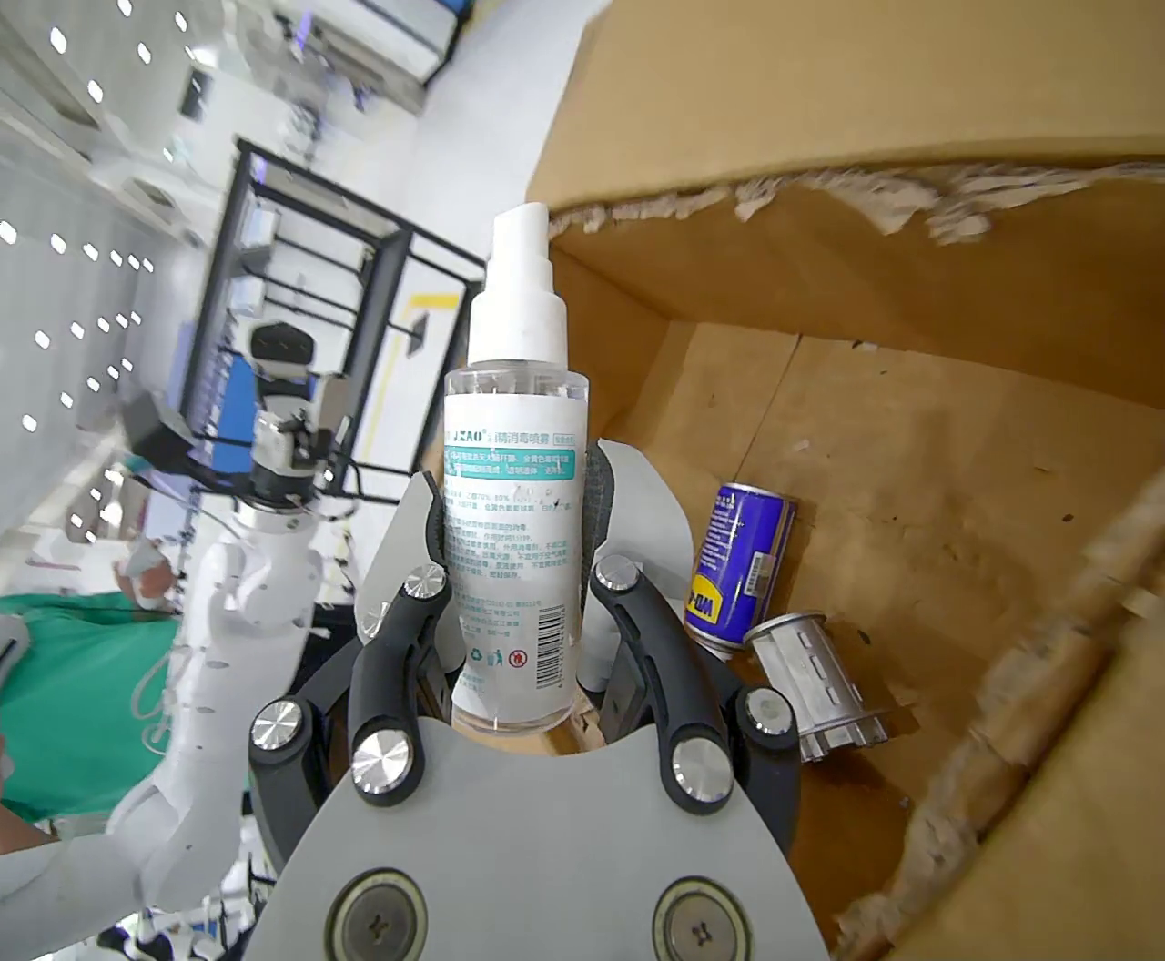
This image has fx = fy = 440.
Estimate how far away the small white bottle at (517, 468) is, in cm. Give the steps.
True size ≈ 3.4 cm
Endpoints: (445, 466), (583, 471)
Apparent size = √((583 - 445)² + (471 - 466)²) = 138 px
Depth = focal length · true size / apparent size = 440 · 3.4 / 138 = 10.8 cm
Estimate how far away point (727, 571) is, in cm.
26.0
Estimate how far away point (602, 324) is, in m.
0.33
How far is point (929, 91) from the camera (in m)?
0.11
